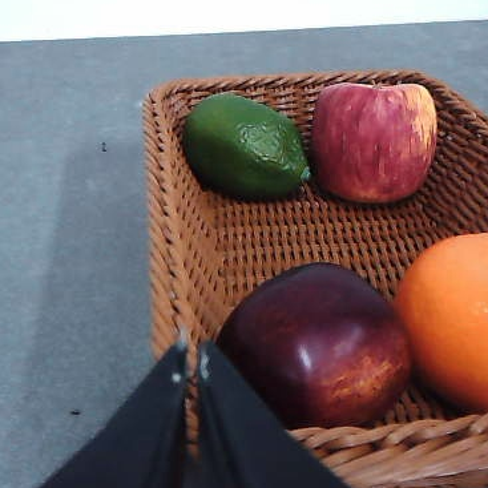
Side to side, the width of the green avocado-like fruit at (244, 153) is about 6 centimeters.
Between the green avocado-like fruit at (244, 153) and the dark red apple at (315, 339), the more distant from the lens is the green avocado-like fruit.
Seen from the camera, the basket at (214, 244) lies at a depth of 33 centimeters.
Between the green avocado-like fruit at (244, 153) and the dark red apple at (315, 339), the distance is 17 centimeters.
